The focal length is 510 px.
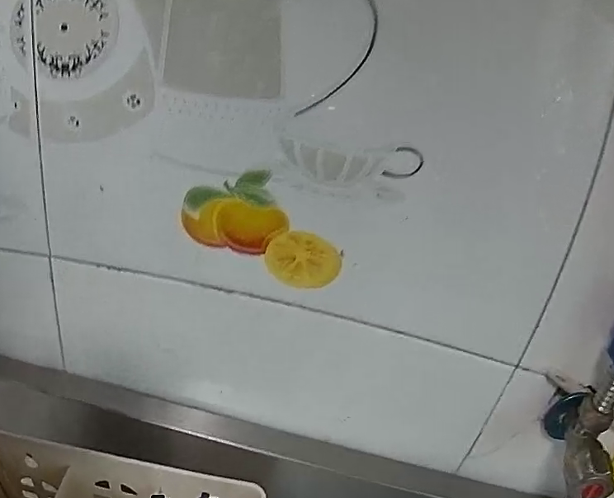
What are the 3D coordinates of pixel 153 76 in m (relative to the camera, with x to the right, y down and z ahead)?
(-0.080, -0.102, 0.271)

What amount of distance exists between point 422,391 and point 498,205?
13.8 cm

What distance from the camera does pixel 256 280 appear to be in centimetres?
31.9

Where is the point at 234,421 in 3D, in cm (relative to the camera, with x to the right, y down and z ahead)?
(-5.3, 13.1, 36.8)

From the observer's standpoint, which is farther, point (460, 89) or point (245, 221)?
point (245, 221)

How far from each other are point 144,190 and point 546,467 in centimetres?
35.5

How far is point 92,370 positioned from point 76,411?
1.44 inches

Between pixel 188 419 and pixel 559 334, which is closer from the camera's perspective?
pixel 559 334

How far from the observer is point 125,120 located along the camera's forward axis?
28.4 centimetres

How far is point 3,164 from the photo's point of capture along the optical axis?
0.991 feet

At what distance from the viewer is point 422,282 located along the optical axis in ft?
0.997

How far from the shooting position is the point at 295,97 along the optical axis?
269mm

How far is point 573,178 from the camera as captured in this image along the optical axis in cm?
26.2

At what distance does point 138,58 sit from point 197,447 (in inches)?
10.85

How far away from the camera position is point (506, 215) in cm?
27.8

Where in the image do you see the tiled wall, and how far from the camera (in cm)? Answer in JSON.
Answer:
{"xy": [469, 72], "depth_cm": 25.0}

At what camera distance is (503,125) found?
0.258 m

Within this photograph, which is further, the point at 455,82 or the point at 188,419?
the point at 188,419
